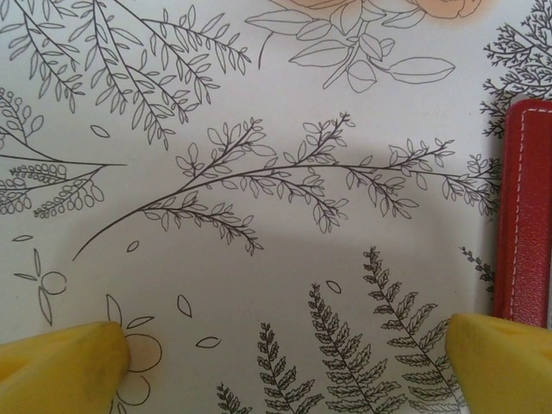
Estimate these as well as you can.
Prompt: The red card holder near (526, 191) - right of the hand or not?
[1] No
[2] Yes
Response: 2

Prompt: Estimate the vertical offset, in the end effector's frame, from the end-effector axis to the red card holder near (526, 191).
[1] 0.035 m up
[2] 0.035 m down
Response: 1

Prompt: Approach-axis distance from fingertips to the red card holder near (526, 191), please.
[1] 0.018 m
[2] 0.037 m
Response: 1

